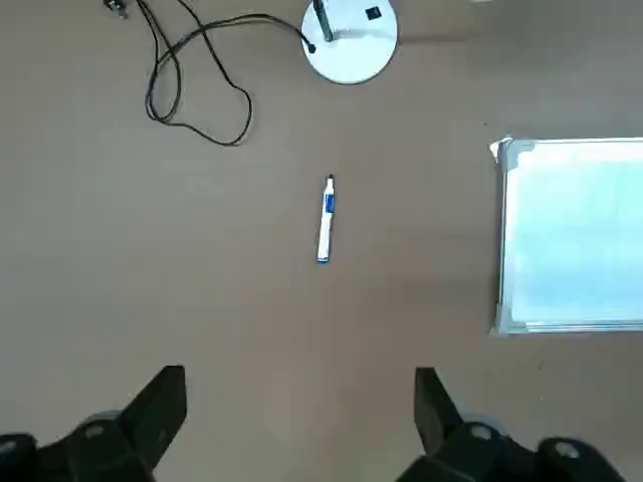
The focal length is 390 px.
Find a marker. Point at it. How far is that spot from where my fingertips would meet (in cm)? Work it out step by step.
Where the fingertips would meet: pixel (302, 373), depth ≈ 15.6 cm
Marker: pixel (329, 193), depth ≈ 59.6 cm
Forward = object depth - fingertip depth = 59.6 - 15.6 = 44.0 cm
Right of the fingertips ≈ 1.7 cm
Down from the fingertips ≈ -13.2 cm
Total distance = sqrt(forward^2 + right^2 + down^2) = sqrt(44.0^2 + 1.7^2 + (-13.2)^2) = 46.0 cm
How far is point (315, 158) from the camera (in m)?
0.595
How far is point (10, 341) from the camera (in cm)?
65.2
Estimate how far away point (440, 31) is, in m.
0.564
